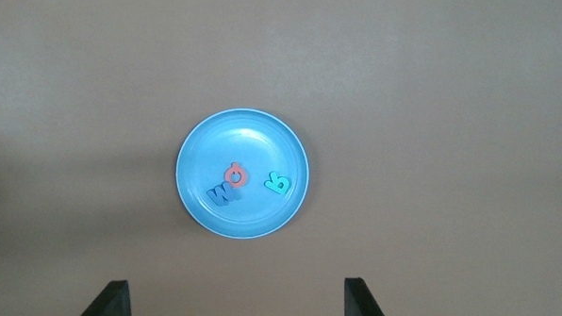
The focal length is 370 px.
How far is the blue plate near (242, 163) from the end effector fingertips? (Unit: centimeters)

39.8 cm in a straight line.

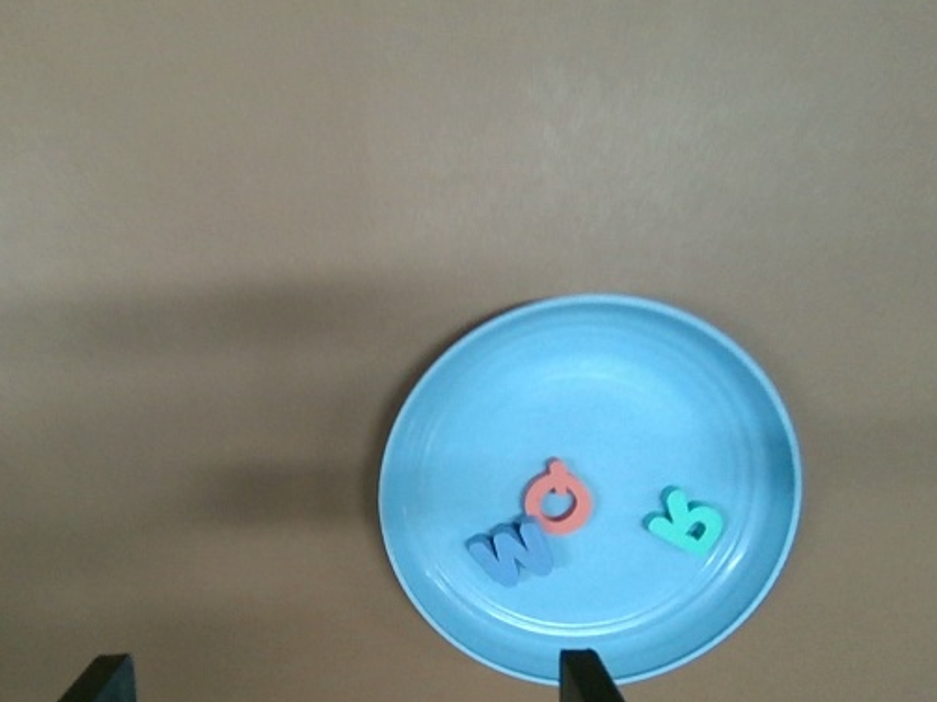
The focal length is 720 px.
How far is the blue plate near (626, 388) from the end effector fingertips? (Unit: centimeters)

22.9 cm in a straight line.

